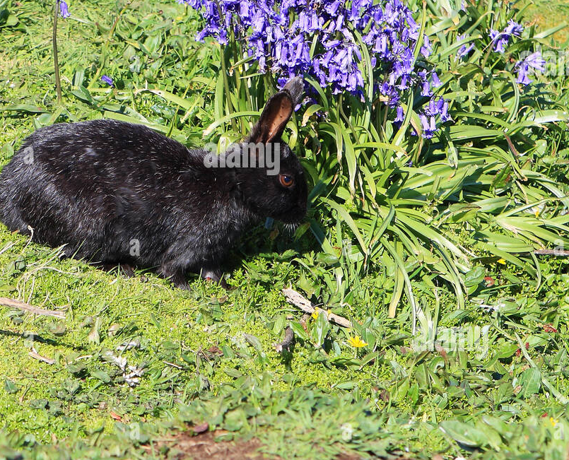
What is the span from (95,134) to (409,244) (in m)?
2.20

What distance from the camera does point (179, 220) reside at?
5378mm

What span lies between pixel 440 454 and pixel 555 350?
60.6 inches

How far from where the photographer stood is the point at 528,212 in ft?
19.7

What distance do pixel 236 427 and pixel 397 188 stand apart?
2327 millimetres

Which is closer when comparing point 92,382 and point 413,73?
point 92,382

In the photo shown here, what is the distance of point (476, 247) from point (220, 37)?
225 centimetres

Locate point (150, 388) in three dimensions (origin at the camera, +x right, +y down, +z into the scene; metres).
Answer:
(-0.75, 0.88, 4.68)

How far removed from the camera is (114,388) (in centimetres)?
464

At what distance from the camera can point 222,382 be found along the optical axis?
15.6 ft

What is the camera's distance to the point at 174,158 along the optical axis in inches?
217

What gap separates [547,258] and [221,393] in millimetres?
2627

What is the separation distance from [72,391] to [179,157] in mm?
1755

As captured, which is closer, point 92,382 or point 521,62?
point 92,382

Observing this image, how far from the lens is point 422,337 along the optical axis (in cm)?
526

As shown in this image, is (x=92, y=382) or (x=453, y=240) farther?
(x=453, y=240)

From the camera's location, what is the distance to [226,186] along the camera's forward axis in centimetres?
549

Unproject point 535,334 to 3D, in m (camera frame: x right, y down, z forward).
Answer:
(1.59, 0.66, 5.44)

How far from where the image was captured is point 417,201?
5.74 m

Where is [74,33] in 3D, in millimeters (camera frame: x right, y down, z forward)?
(-1775, -1662, 6948)

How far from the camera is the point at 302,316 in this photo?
212 inches
